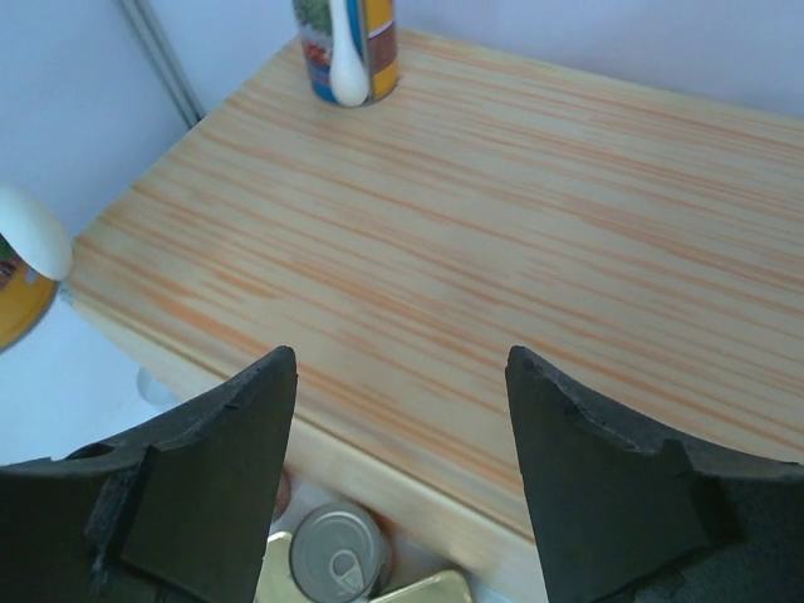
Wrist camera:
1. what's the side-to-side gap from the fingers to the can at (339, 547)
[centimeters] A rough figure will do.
left by 5
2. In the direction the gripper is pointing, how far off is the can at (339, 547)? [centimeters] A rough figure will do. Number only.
1
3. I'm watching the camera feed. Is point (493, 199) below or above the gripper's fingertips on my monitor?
above
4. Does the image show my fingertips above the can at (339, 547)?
yes
